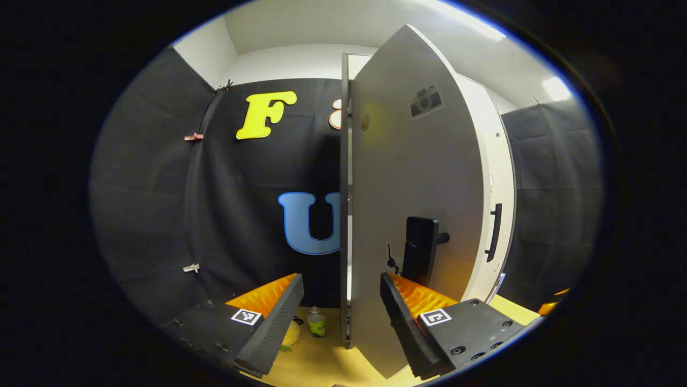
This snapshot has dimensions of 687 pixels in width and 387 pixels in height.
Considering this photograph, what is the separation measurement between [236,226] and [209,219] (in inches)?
5.97

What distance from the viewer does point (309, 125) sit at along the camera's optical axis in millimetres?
713

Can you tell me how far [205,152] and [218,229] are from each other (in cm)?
42.6

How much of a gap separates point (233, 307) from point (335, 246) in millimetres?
656

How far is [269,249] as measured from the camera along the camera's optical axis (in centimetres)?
66.5

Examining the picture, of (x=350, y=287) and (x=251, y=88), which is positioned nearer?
(x=350, y=287)

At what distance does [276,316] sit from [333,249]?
650mm

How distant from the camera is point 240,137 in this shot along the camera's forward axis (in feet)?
2.153

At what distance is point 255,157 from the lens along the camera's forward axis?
0.667 meters

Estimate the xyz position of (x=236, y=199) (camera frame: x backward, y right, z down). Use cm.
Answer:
(-64.7, -46.6, 2.0)

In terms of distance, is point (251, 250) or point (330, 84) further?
point (330, 84)

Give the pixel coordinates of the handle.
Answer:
(420,257)

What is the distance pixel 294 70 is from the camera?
0.714 metres

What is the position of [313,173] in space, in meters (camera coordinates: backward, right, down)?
(-0.706, -0.124, -0.104)

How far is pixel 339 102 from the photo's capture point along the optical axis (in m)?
0.739

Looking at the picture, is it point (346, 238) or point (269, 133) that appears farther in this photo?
point (269, 133)

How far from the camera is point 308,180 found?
70.2cm

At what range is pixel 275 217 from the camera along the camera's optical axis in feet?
2.213
